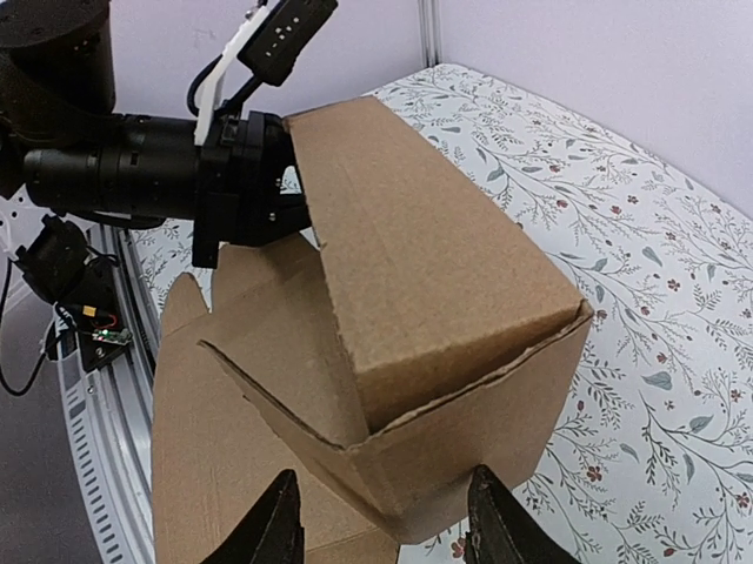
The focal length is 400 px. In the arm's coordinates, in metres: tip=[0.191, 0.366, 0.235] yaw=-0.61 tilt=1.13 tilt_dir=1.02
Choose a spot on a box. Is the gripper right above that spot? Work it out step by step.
Box: pixel (408, 355)
Where the gripper would land: (382, 486)
Offset right in the image ≈ 0.010 m
Offset up in the image ≈ 0.014 m
Image right, in the arm's axes = (cos(yaw), sin(yaw)) = (cos(-0.61), sin(-0.61)) = (0.820, -0.573)
Image up, in the arm's axes = (-sin(yaw), cos(yaw)) = (0.573, 0.820)
Move = offset right × image right + offset up × image up = 0.010 × (0.820, -0.573) + 0.014 × (0.573, 0.820) = (0.016, 0.006) m
New position = tip + move = (0.191, 0.366) + (0.016, 0.006) = (0.207, 0.372) m
Distance to move = √(0.016² + 0.006²) = 0.017 m
Lined up (within 0.02 m)? 0.017 < 0.02, so yes
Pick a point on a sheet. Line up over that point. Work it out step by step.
Sheet: pixel (641, 481)
Where the gripper would land: (382, 486)
Offset right in the image ≈ 0.188 m
Offset up in the image ≈ 0.011 m
Image right, in the arm's axes = (cos(yaw), sin(yaw)) = (cos(-0.61), sin(-0.61)) = (0.820, -0.573)
Image up, in the arm's axes = (-sin(yaw), cos(yaw)) = (0.573, 0.820)
Move = offset right × image right + offset up × image up = 0.188 × (0.820, -0.573) + 0.011 × (0.573, 0.820) = (0.160, -0.099) m
New position = tip + move = (0.191, 0.366) + (0.160, -0.099) = (0.351, 0.267) m
Distance to move = √(0.160² + (-0.099)²) = 0.188 m
Lined up to begin with (within 0.02 m)? 0.188 ≥ 0.02, so no
